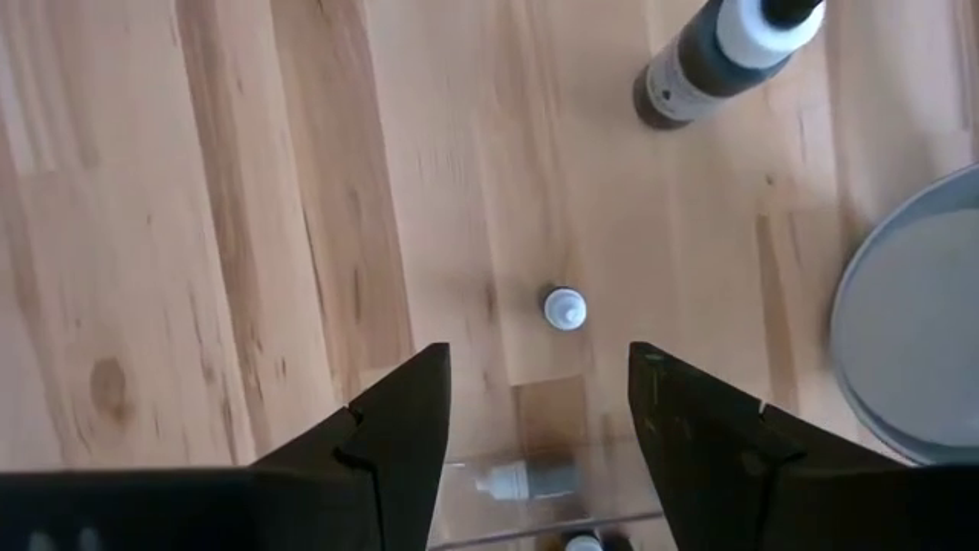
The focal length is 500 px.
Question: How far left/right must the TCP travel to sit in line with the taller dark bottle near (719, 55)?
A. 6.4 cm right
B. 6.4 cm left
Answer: A.

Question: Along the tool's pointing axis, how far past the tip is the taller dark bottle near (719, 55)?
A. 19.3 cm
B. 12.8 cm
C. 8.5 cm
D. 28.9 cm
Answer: C.

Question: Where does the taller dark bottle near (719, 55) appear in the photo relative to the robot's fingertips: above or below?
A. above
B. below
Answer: A.

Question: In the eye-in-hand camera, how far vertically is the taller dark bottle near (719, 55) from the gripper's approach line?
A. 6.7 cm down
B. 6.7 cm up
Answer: B.

